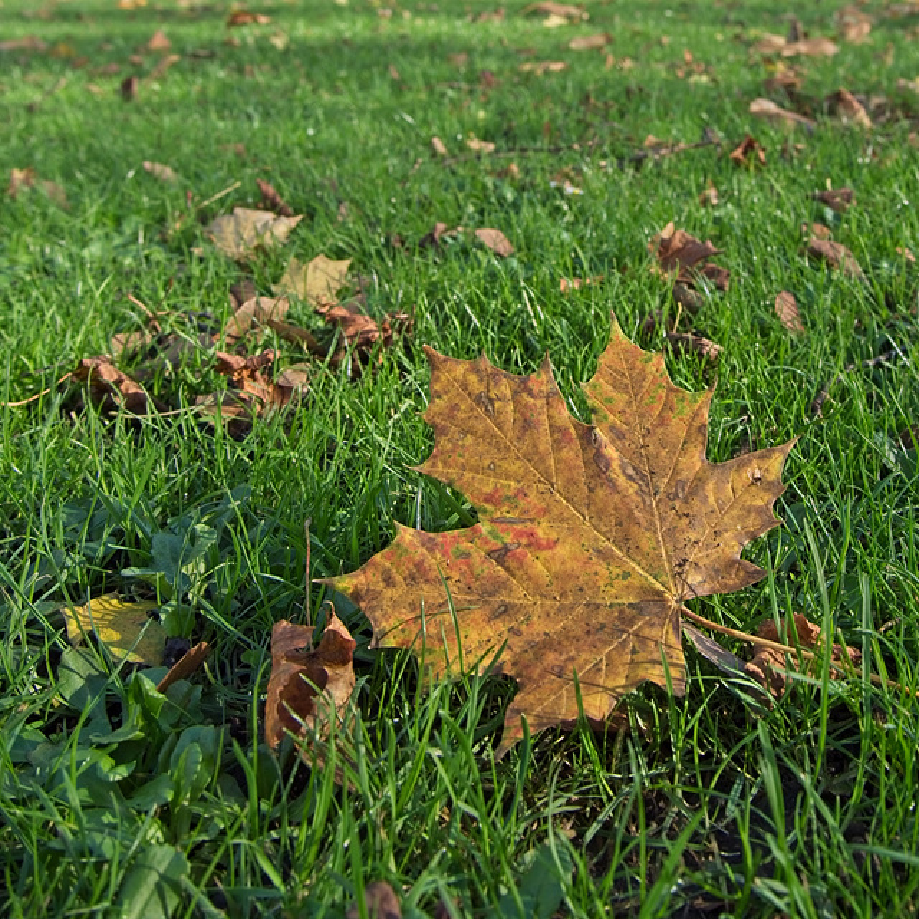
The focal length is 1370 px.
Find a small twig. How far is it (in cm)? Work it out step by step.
Pixel: (849, 369)
Opposite edges: (810, 404), (898, 348)
Size in the image = sqrt((898 - 810)^2 + (404 - 348)^2) = 104 px
Physical size ≈ 5.0 cm
Distance from the camera = focal length * physical size / size in the image = 1370 * 5.0 / 104 = 65.9 cm
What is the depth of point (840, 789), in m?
0.491
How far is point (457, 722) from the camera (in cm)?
49.0
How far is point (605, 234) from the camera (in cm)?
85.8
